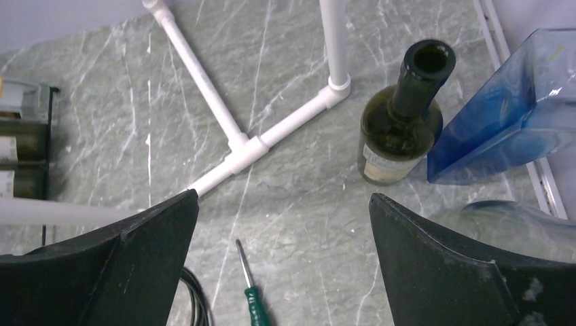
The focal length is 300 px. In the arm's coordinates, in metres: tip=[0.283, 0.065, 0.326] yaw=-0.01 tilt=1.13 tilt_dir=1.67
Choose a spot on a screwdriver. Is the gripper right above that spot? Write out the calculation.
Screwdriver: at (255, 299)
Going straight down, the gripper lands at: (336, 224)
Gap right in the image ≈ -0.119 m
Gap up in the image ≈ -0.107 m
Image right, in the arm's axes = (cos(yaw), sin(yaw)) = (cos(-0.01), sin(-0.01)) = (1.000, -0.010)
Image up, in the arm's axes = (-sin(yaw), cos(yaw)) = (0.010, 1.000)
Move = gap right × image right + gap up × image up = -0.119 × (1.000, -0.010) + (-0.107) × (0.010, 1.000) = (-0.120, -0.106) m
Goal = tip + move = (0.283, 0.065) + (-0.120, -0.106) = (0.163, -0.041) m
Distance to move = √((-0.120)² + (-0.106)²) = 0.160 m
Lined up (within 0.02 m)? 0.160 ≥ 0.02, so no
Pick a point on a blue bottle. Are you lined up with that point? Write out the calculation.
Blue bottle: at (513, 125)
Going straight down, the gripper lands at: (336, 224)
Gap right in the image ≈ 0.146 m
Gap up in the image ≈ 0.056 m
Image right, in the arm's axes = (cos(yaw), sin(yaw)) = (cos(-0.01), sin(-0.01)) = (1.000, -0.010)
Image up, in the arm's axes = (-sin(yaw), cos(yaw)) = (0.010, 1.000)
Move = gap right × image right + gap up × image up = 0.146 × (1.000, -0.010) + 0.056 × (0.010, 1.000) = (0.147, 0.055) m
Goal = tip + move = (0.283, 0.065) + (0.147, 0.055) = (0.430, 0.120) m
Distance to move = √(0.147² + 0.055²) = 0.157 m
Lined up (within 0.02 m)? 0.157 ≥ 0.02, so no
